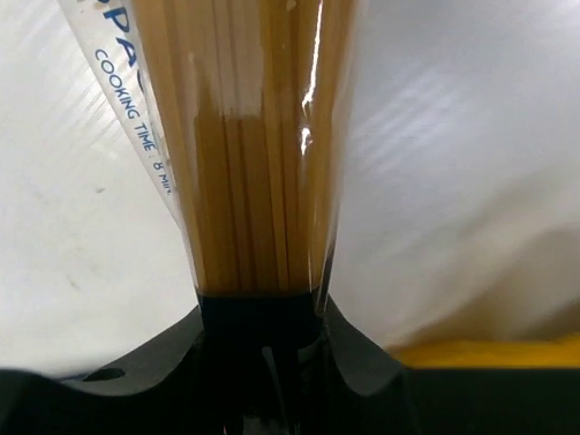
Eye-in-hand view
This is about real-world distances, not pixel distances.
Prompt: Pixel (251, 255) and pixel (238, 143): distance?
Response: Roughly 2.2cm

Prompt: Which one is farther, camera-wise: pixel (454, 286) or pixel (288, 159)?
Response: Pixel (454, 286)

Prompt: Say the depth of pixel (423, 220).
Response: Roughly 16.6cm

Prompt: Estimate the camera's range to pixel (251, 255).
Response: Roughly 8.6cm

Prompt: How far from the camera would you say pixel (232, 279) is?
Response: Roughly 8.8cm

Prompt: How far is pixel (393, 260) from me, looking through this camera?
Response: Roughly 17.6cm

